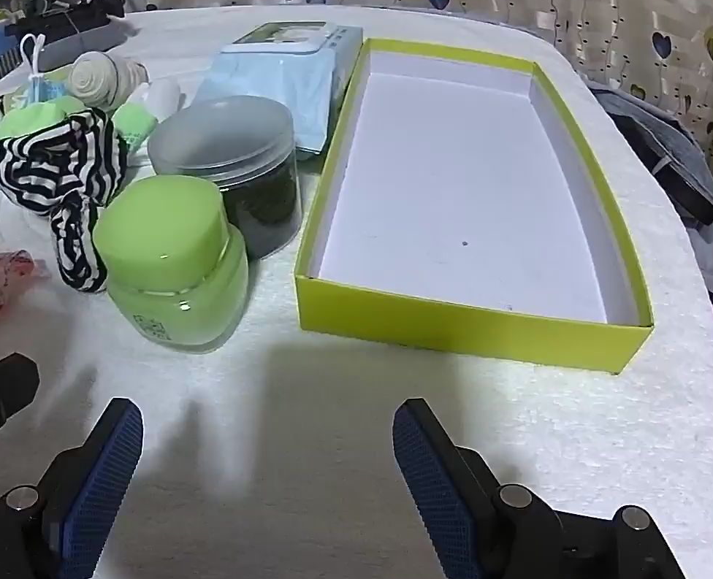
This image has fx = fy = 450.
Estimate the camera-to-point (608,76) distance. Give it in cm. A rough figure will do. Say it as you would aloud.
seventy-three centimetres
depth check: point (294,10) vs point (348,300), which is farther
point (294,10)
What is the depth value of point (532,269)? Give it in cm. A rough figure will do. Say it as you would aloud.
twenty-two centimetres
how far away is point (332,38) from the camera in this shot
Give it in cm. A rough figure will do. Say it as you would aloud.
twenty-six centimetres
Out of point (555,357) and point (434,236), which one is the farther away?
point (434,236)
